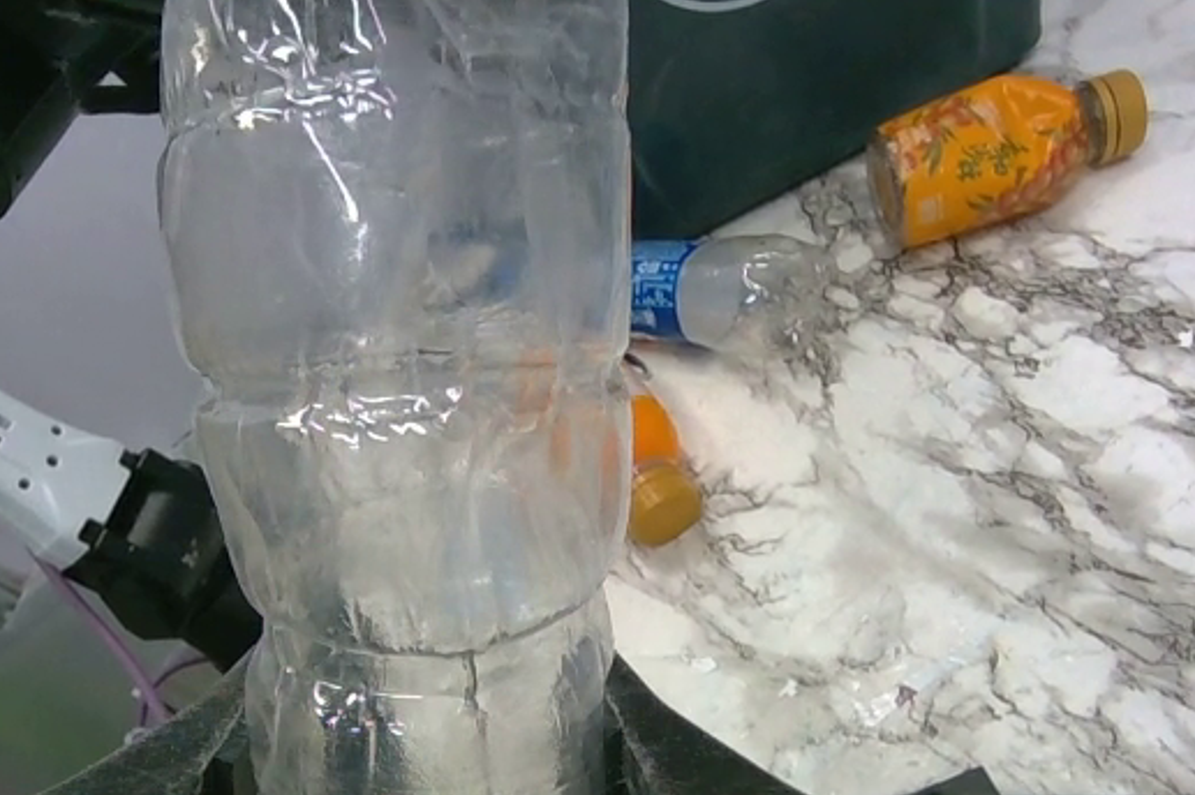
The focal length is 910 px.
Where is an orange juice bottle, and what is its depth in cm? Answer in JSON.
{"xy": [983, 155], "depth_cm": 43.1}
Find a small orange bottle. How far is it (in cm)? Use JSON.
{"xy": [666, 507], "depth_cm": 43.8}
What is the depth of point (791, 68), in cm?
49.4
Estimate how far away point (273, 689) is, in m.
0.105
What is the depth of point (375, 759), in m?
0.099
